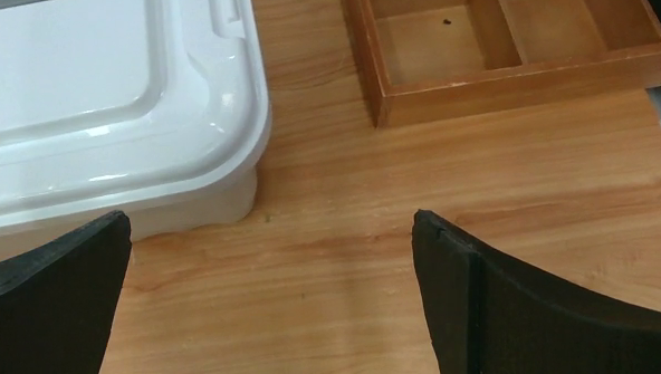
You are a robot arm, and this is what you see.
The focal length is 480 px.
larger camera distance the spot at (86, 157) or the spot at (140, 224): the spot at (140, 224)
camera-nearest of the spot at (507, 151) and the spot at (169, 176): the spot at (169, 176)
viewer distance to the spot at (463, 105): 318 millimeters
3D dist the spot at (178, 266) to the spot at (140, 224): 42 millimeters
lens-to-spot at (499, 201) distance: 318 millimeters
